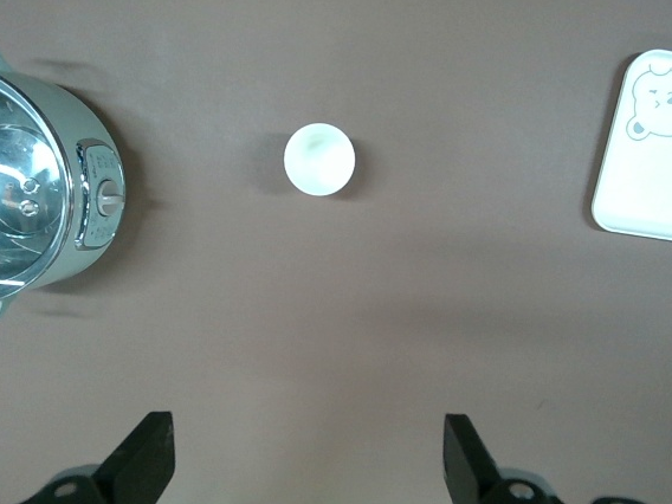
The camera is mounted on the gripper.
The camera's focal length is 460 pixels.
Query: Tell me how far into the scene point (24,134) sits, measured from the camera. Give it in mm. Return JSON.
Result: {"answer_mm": 517}
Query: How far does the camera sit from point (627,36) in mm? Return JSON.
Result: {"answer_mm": 557}
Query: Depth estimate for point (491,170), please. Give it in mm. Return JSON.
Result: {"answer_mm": 584}
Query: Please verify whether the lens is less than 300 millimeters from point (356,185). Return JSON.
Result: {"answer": false}
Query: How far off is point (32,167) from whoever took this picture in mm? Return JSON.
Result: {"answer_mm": 524}
